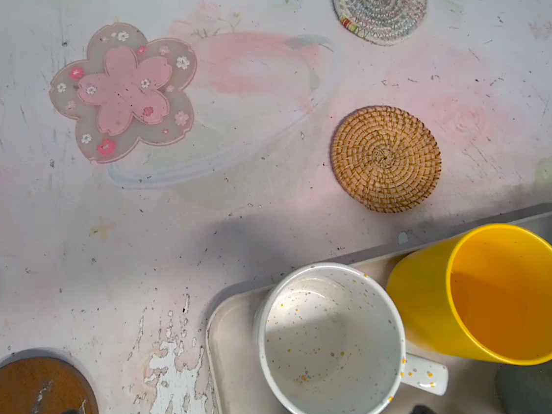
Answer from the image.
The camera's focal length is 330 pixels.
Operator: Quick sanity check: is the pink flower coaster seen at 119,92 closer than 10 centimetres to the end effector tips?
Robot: No
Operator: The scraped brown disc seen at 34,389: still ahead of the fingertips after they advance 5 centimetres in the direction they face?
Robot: Yes
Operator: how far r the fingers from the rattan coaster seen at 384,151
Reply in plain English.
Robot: Close to 29.5 centimetres.
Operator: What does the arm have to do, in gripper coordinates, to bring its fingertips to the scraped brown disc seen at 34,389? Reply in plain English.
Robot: Move the gripper 17.3 centimetres left, 14.9 centimetres down and 12.2 centimetres forward.
